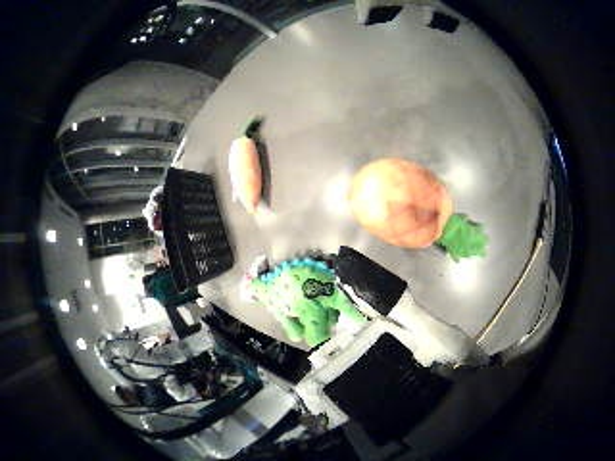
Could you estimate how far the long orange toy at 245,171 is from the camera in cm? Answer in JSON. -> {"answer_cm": 23.9}
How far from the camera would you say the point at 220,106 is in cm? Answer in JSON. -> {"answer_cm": 37.7}
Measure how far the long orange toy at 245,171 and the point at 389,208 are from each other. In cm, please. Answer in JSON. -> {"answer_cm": 23.6}
